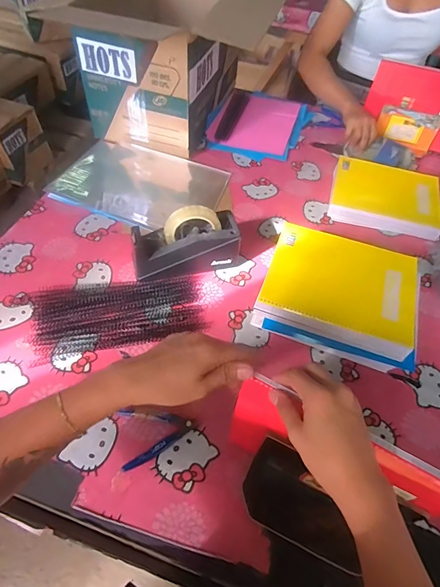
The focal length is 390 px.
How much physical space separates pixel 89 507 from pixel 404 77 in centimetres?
118.4

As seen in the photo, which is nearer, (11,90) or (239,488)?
(239,488)

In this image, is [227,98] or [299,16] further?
[299,16]

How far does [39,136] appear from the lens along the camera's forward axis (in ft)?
7.08

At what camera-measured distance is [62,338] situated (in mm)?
665

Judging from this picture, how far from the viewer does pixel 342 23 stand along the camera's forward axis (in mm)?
1091

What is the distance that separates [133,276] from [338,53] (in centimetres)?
102.4

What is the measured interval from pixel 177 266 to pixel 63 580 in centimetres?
112.6

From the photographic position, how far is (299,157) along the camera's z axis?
1.05m

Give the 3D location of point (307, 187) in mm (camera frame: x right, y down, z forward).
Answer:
(222, -269, 969)

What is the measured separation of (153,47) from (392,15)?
29.25 inches

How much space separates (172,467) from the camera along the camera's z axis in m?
0.56

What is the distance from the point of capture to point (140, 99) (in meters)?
0.93

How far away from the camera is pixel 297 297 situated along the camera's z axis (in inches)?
24.88

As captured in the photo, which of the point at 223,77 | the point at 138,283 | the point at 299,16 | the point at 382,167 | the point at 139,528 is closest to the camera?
the point at 139,528

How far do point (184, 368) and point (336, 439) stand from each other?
0.512 feet

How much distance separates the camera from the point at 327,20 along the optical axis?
3.536 ft

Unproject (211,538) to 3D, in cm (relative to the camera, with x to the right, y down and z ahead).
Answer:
(-1.1, 32.0, 50.8)

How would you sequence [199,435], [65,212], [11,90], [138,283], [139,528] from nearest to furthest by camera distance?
[139,528] < [199,435] < [138,283] < [65,212] < [11,90]

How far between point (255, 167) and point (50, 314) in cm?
62.8

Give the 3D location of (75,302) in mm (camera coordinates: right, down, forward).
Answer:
(-262, 16, 706)

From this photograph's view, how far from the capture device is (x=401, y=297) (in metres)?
0.63
